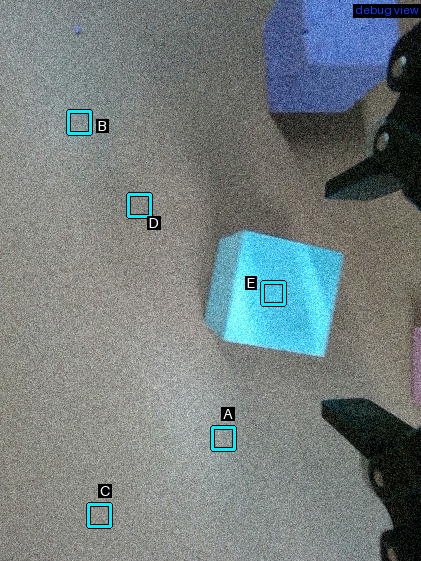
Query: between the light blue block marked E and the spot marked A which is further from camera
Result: The spot marked A
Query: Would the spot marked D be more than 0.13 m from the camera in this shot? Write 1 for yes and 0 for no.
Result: 1
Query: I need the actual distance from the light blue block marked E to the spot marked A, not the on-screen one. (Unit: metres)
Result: 0.126 m
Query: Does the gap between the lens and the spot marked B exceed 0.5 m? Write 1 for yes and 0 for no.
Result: 0
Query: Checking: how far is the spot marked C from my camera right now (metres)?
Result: 0.229 m
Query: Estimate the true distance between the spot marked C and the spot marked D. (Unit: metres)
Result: 0.212 m
